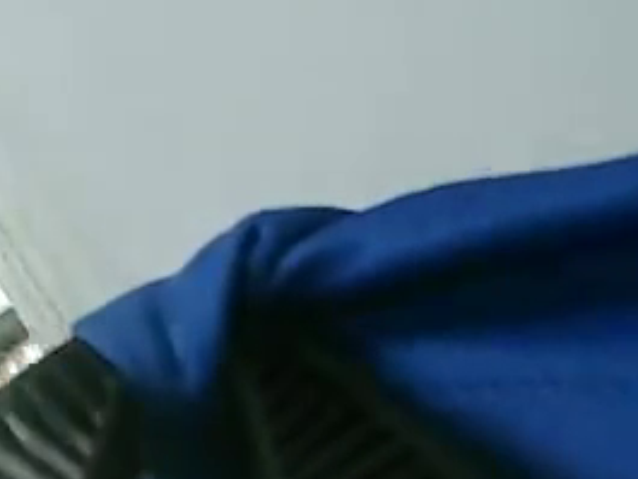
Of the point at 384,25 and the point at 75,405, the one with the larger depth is the point at 384,25.
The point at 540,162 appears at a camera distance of 61 centimeters.
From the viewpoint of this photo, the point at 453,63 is 61 centimeters away.
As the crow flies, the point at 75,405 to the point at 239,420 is 2 centimeters.
